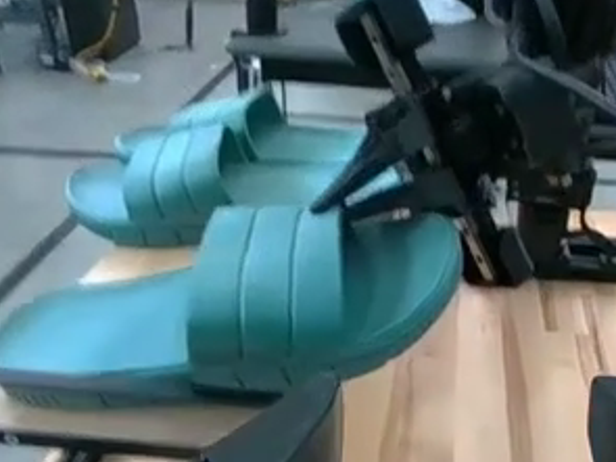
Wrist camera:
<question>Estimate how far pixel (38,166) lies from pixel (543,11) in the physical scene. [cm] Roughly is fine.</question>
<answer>~315 cm</answer>
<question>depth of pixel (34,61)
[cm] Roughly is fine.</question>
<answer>~462 cm</answer>
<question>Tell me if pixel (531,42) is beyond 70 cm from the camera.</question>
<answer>nope</answer>
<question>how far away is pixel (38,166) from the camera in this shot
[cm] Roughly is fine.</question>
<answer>~323 cm</answer>
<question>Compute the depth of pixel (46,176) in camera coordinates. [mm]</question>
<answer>~3134 mm</answer>
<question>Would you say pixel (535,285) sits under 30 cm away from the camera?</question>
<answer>nope</answer>
